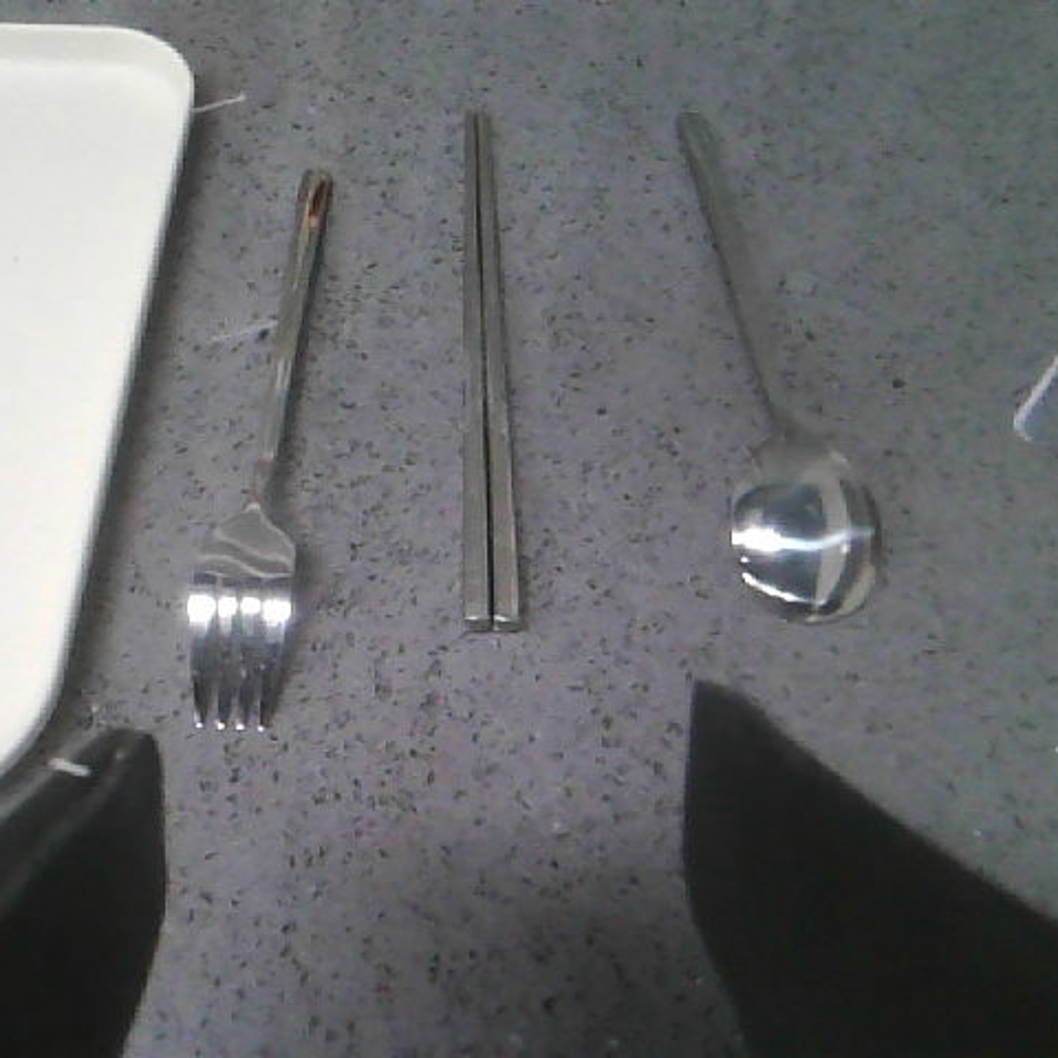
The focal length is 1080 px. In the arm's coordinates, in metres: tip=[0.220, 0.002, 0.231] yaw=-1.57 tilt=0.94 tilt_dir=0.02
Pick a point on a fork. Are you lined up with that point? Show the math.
Fork: pixel (256, 505)
Where the gripper would land if lowered vertically: (459, 998)
Error right in the image ≈ -0.049 m
Error up in the image ≈ 0.117 m
Image right, in the arm's axes = (cos(yaw), sin(yaw)) = (cos(-1.57), sin(-1.57)) = (0.001, -1.000)
Image up, in the arm's axes = (-sin(yaw), cos(yaw)) = (1.000, 0.001)
Move = error right × image right + error up × image up = -0.049 × (0.001, -1.000) + 0.117 × (1.000, 0.001) = (0.117, 0.049) m
Target = tip + move = (0.220, 0.002) + (0.117, 0.049) = (0.337, 0.051) m
Length of the move = √(0.117² + 0.049²) = 0.127 m
Lined up (within 0.02 m)? 0.127 ≥ 0.02, so no
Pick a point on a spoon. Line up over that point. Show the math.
Spoon: pixel (779, 419)
Where the gripper would land if lowered vertically: (459, 998)
Error right in the image ≈ 0.091 m
Error up in the image ≈ 0.142 m
Image right, in the arm's axes = (cos(yaw), sin(yaw)) = (cos(-1.57), sin(-1.57)) = (0.001, -1.000)
Image up, in the arm's axes = (-sin(yaw), cos(yaw)) = (1.000, 0.001)
Move = error right × image right + error up × image up = 0.091 × (0.001, -1.000) + 0.142 × (1.000, 0.001) = (0.142, -0.091) m
Target = tip + move = (0.220, 0.002) + (0.142, -0.091) = (0.362, -0.089) m
Length of the move = √(0.142² + (-0.091)²) = 0.169 m
Lined up to begin with (within 0.02 m)? 0.169 ≥ 0.02, so no
